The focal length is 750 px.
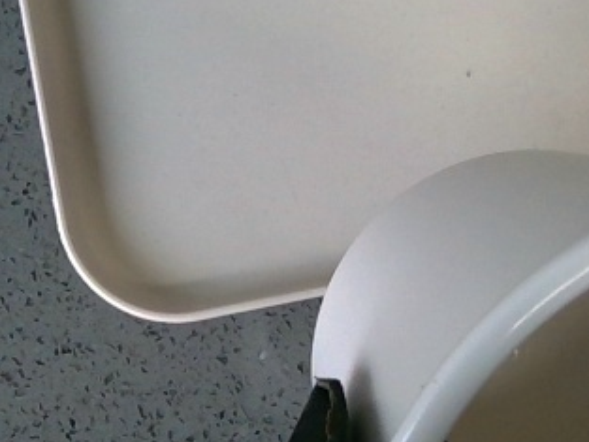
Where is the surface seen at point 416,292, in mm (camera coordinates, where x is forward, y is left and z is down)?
(99, -16, 9)

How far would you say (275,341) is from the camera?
0.226 m

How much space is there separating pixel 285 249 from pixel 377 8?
0.267 feet

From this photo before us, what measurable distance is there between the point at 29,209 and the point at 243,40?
8.3 centimetres

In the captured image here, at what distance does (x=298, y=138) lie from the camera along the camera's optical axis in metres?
0.232

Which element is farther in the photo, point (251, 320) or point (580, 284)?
point (251, 320)

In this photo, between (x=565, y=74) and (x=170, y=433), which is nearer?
(x=170, y=433)

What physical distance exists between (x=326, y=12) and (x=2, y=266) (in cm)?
12.5

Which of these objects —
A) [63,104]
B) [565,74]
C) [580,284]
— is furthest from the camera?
[565,74]

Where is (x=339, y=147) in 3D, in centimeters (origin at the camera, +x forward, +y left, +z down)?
(23.4, -1.4, -2.3)

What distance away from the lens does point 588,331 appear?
0.167 meters

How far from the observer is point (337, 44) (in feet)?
0.776

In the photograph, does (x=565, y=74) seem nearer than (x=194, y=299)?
No

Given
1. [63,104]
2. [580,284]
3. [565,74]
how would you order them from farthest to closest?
[565,74], [63,104], [580,284]

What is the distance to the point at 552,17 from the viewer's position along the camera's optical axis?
0.245 metres

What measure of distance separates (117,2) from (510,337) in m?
0.194

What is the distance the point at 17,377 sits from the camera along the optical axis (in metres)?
0.216

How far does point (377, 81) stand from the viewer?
23.7 cm

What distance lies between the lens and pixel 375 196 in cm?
23.5

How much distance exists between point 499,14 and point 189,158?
0.359ft

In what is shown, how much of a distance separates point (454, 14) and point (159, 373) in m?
0.145

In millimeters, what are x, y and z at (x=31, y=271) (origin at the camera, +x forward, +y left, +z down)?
(219, 77, 15)

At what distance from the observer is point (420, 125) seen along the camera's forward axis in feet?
0.778
